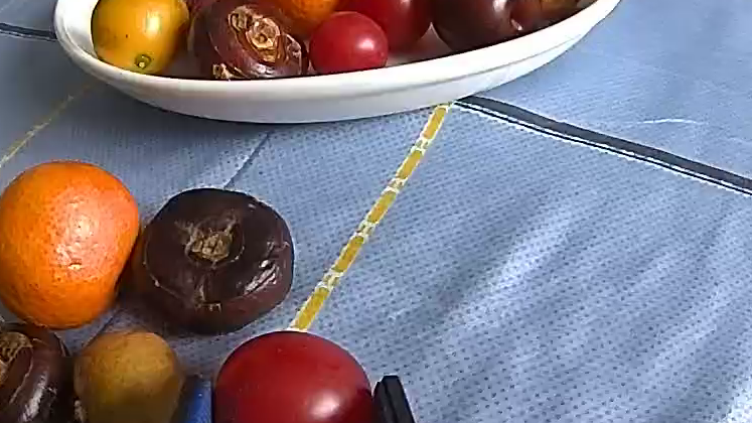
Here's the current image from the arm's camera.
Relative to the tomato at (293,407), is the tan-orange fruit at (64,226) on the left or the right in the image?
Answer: Left
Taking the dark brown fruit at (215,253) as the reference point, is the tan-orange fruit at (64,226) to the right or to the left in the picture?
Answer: Left
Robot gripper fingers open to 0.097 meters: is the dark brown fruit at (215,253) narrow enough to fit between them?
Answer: Yes
